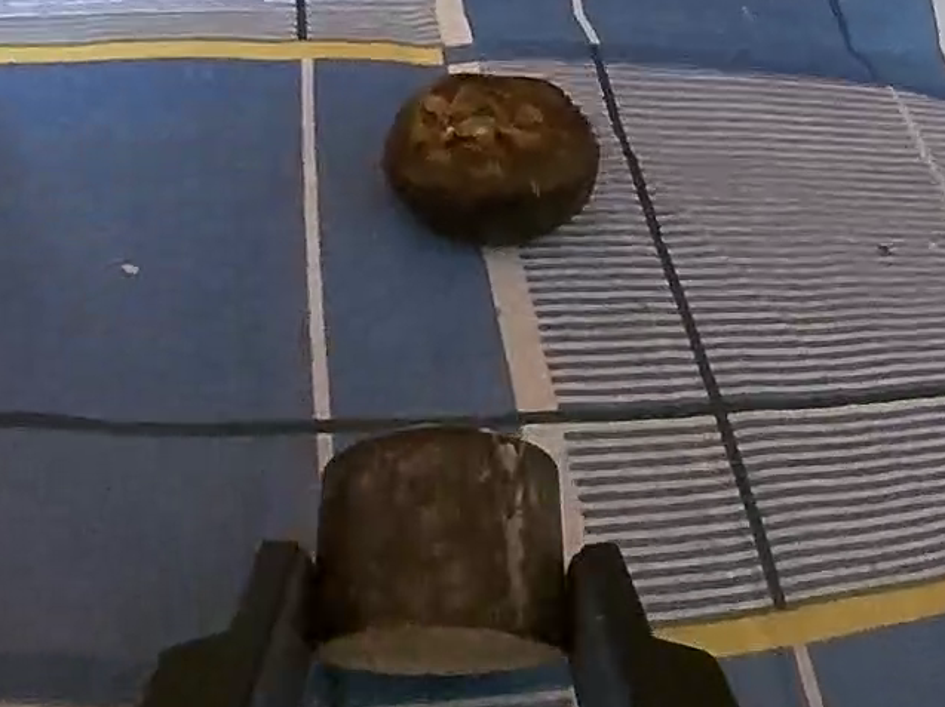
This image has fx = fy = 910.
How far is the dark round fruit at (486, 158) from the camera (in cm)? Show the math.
Actual size ≈ 4.5 cm
Edges: (383, 158), (598, 158)
Apparent size = 598 - 383 = 215 px
Distance from the camera = focal length × actual size / apparent size = 910 × 4.5 / 215 = 19.0 cm
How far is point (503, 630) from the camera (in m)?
0.105
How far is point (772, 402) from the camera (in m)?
0.178
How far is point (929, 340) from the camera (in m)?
0.193
